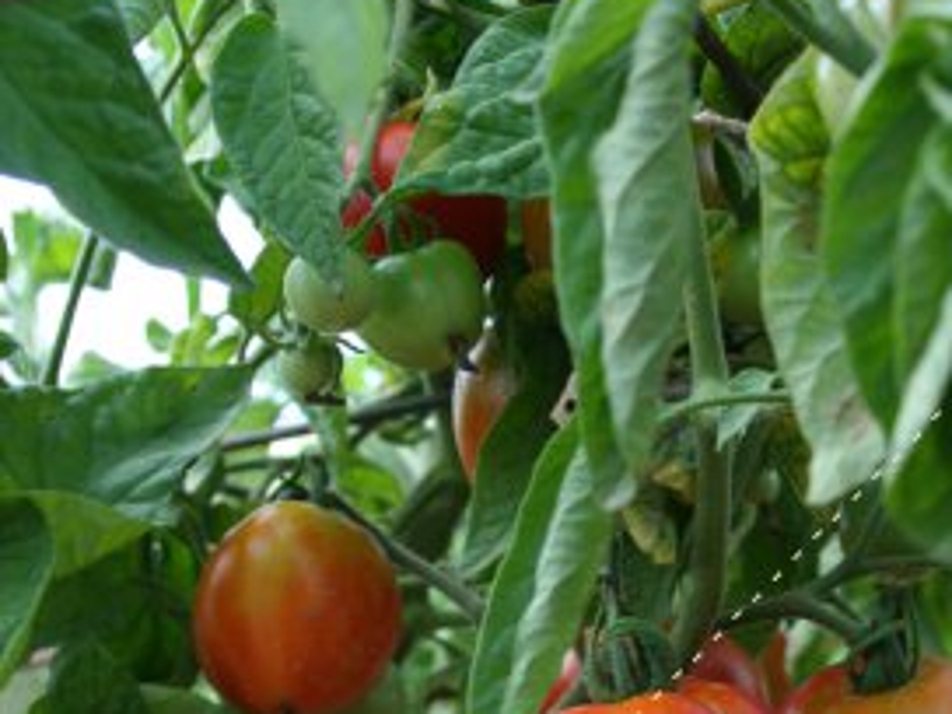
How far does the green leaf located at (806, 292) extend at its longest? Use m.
roughly 0.093 m

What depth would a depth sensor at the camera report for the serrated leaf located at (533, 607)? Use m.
roughly 0.763 m

